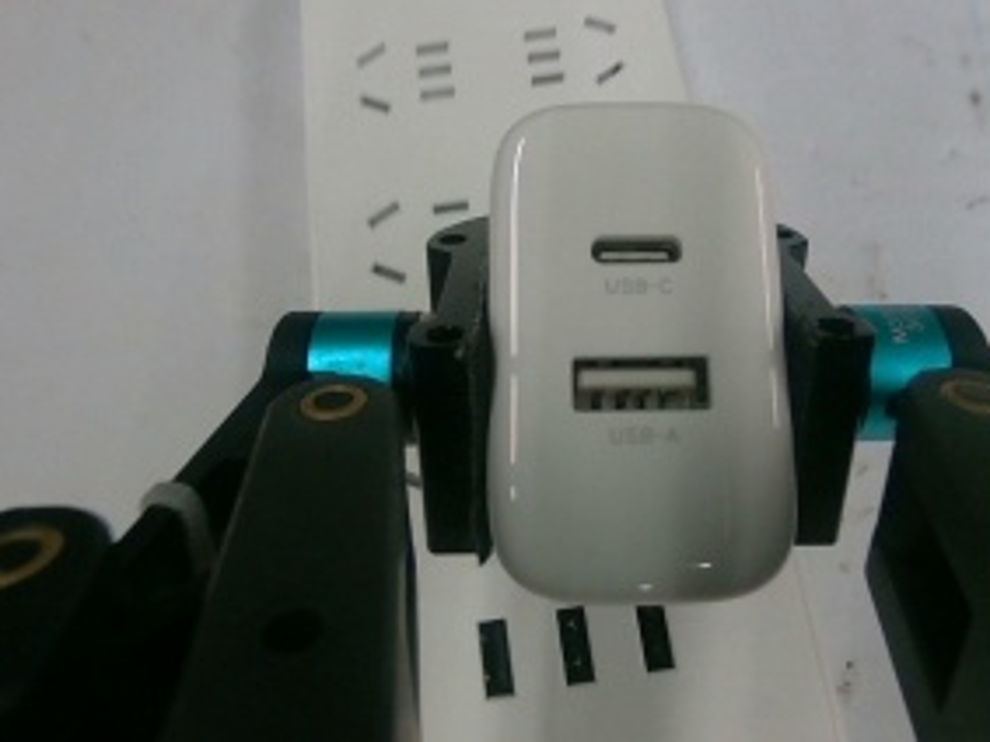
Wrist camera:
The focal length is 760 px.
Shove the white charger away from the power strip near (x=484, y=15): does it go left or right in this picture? right
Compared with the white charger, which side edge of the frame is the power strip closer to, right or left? left
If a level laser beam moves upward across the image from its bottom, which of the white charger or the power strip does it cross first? the white charger
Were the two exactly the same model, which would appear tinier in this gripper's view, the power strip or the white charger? the power strip
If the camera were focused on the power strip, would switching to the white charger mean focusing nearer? yes
